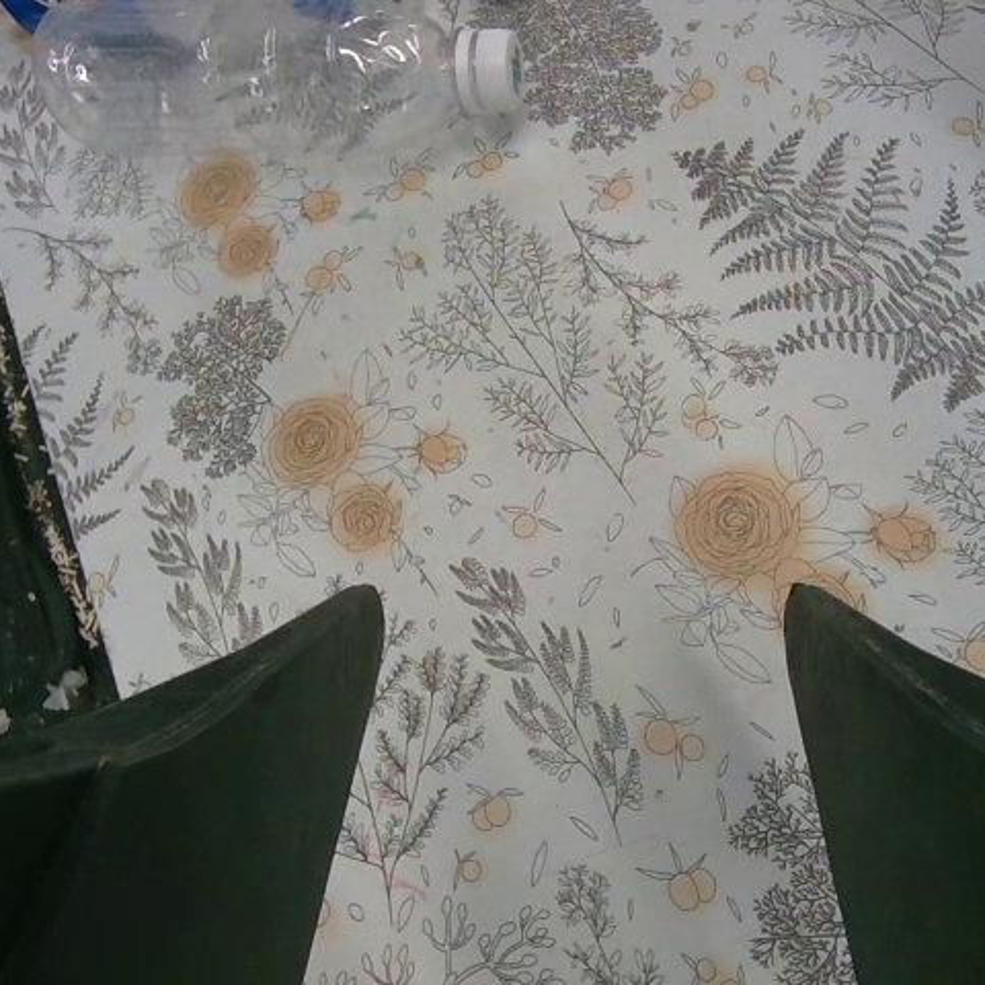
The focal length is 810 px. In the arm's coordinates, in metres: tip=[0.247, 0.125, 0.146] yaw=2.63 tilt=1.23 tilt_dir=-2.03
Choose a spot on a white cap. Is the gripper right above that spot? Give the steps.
White cap: pixel (491, 70)
Spot straight below the gripper: (647, 691)
Offset right in the image ≈ -0.052 m
Offset up in the image ≈ 0.234 m
Image right, in the arm's axes = (cos(yaw), sin(yaw)) = (cos(2.63), sin(2.63)) = (-0.872, 0.490)
Image up, in the arm's axes = (-sin(yaw), cos(yaw)) = (-0.490, -0.872)
Move = offset right × image right + offset up × image up = -0.052 × (-0.872, 0.490) + 0.234 × (-0.490, -0.872) = (-0.069, -0.230) m
Goal = tip + move = (0.247, 0.125) + (-0.069, -0.230) = (0.178, -0.105) m
Length of the move = √((-0.069)² + (-0.230)²) = 0.240 m
Lined up (within 0.02 m)? 0.240 ≥ 0.02, so no
